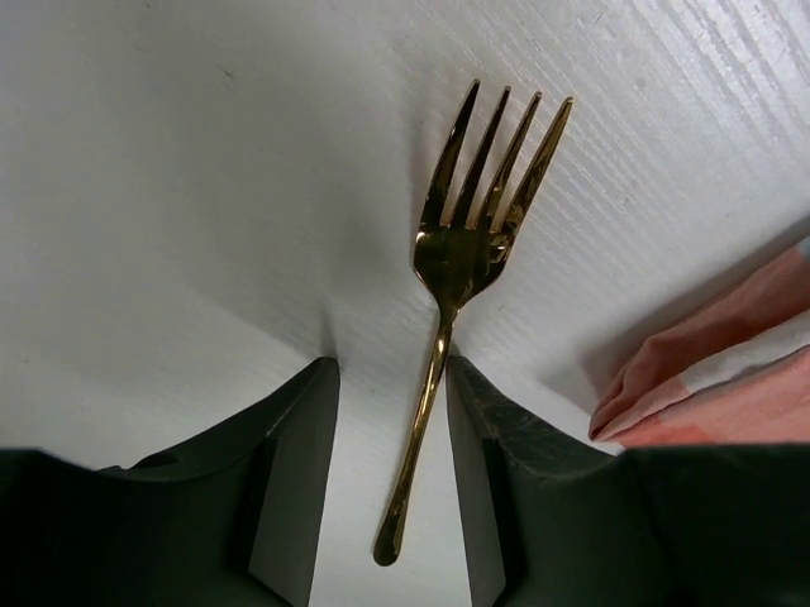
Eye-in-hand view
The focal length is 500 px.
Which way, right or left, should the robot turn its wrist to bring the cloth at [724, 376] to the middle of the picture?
Right.
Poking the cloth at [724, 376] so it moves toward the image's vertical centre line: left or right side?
Right.
